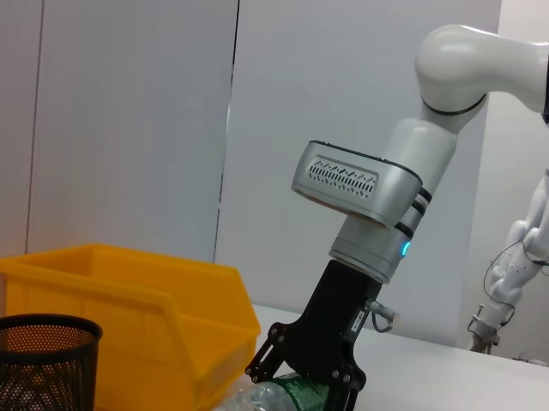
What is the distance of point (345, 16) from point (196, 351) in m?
0.56

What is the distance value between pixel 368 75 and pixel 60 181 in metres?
0.49

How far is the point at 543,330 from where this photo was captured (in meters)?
2.40

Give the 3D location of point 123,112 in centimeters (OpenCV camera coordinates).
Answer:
(-17.7, -11.5, 63.6)

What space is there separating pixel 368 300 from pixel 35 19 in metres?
0.40

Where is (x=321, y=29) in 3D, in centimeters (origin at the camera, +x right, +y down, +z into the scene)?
(8.3, -28.5, 83.8)

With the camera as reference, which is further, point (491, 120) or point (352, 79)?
point (491, 120)

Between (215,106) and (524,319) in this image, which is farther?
(524,319)

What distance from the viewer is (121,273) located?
0.59 meters

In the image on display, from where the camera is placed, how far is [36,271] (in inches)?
18.42

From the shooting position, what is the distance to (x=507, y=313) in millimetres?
1976

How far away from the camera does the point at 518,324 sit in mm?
2438

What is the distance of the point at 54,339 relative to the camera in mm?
390

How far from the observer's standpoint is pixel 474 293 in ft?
8.15

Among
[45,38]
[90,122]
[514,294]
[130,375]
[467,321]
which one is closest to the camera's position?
[130,375]

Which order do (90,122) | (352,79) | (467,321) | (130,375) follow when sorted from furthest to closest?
(467,321) → (352,79) → (90,122) → (130,375)

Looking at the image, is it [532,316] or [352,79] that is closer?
[352,79]

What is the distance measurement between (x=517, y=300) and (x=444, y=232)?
4.410ft

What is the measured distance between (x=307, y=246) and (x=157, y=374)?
1.507 feet

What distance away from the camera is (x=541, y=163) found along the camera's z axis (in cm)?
237.1

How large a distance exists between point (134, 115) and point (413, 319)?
1.669 ft

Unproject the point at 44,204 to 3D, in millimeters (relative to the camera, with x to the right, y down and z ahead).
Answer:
(-229, -3, 537)

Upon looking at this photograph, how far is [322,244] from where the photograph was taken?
851mm
